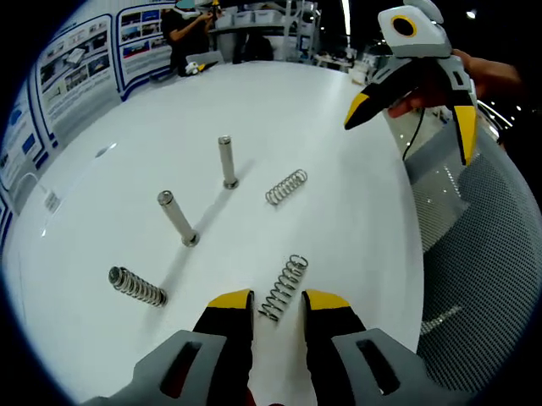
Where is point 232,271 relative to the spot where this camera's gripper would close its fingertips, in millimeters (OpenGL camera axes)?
(-37, 7, -17)

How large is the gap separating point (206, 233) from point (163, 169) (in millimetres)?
127

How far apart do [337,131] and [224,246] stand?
0.896 feet

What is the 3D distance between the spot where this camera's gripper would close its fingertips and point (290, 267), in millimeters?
25

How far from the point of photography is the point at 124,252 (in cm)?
12.9

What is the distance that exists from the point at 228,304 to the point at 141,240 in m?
0.125

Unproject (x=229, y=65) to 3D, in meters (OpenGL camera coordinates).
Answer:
(-0.335, 1.037, -0.981)

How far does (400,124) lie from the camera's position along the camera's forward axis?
2.572 meters

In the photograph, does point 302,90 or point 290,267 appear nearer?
point 290,267

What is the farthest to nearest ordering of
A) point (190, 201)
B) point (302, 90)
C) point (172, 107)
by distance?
point (302, 90), point (172, 107), point (190, 201)

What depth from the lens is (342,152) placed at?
0.246 m

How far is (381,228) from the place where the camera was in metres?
0.164

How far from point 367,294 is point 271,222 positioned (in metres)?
0.108

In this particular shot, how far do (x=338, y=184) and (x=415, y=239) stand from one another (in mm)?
115

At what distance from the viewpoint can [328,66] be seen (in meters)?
3.898

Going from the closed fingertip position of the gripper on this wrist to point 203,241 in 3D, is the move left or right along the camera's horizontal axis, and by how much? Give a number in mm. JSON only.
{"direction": "left", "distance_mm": 66}

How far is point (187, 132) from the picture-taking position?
270 millimetres

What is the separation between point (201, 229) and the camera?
155 mm

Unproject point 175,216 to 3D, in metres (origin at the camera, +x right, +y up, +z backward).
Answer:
(-0.070, -0.006, -0.113)

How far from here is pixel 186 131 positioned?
10.73 inches

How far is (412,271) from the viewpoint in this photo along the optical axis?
132mm

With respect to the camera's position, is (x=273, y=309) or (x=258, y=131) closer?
(x=273, y=309)

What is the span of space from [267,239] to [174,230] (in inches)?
3.51

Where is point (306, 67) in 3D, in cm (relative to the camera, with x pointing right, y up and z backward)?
(23.1, 102.9, -101.2)

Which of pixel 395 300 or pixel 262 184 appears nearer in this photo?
pixel 395 300

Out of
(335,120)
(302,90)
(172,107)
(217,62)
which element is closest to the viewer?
(335,120)

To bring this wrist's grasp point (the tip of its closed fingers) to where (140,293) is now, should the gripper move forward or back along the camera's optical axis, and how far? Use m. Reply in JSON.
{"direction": "back", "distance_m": 0.033}
